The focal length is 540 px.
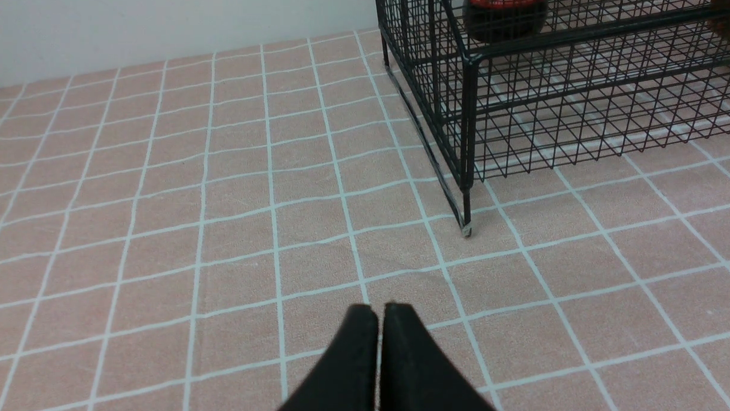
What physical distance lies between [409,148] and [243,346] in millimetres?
195

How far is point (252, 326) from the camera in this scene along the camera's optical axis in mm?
297

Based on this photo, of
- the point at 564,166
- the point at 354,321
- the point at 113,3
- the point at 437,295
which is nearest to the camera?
the point at 354,321

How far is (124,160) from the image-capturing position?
1.447ft

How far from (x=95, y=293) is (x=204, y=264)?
0.215 feet

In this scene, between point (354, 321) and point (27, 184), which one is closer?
point (354, 321)

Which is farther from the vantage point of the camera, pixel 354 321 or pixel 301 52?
pixel 301 52

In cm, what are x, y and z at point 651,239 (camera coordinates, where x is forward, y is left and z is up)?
(31.1, -16.5, -2.0)

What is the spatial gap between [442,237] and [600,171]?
121mm

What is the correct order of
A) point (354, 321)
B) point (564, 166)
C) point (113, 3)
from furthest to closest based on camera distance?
point (113, 3) > point (564, 166) > point (354, 321)

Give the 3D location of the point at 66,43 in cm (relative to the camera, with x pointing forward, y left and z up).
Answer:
(56.1, 30.7, 16.6)

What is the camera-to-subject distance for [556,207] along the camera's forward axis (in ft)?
1.114

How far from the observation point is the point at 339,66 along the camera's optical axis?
523mm

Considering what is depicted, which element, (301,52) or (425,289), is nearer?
(425,289)

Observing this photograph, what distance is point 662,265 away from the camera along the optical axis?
11.69 inches

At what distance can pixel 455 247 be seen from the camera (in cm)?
32.3

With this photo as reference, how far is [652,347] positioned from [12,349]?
339 millimetres

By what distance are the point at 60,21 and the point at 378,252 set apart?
434 mm

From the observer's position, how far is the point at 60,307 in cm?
32.3

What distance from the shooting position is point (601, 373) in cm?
25.3

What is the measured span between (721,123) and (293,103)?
0.332m

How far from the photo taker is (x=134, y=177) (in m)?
0.421

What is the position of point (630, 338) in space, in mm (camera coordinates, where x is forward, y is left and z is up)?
(265, -130, -65)
